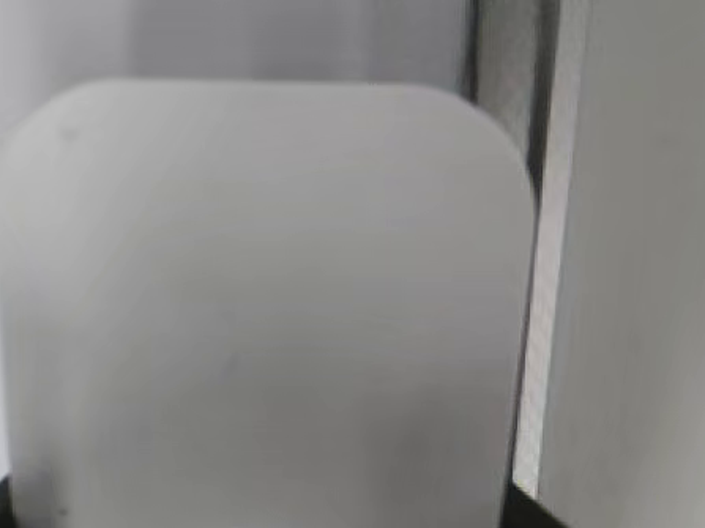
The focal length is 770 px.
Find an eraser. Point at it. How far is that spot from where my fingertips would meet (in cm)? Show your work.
Where the fingertips would meet: at (248, 511), depth ≈ 12.1 cm
Eraser: at (253, 363), depth ≈ 9.0 cm
Ahead = object depth - fingertip depth = 9.0 - 12.1 = -3.1 cm
Right of the fingertips ≈ 0.1 cm
Down from the fingertips ≈ -2.4 cm
Total distance = √(ahead² + right² + down²) = √((-3.1)² + 0.1² + (-2.4)²) = 3.9 cm
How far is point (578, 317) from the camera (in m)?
0.168
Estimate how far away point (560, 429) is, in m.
0.179
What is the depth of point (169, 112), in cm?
8.1
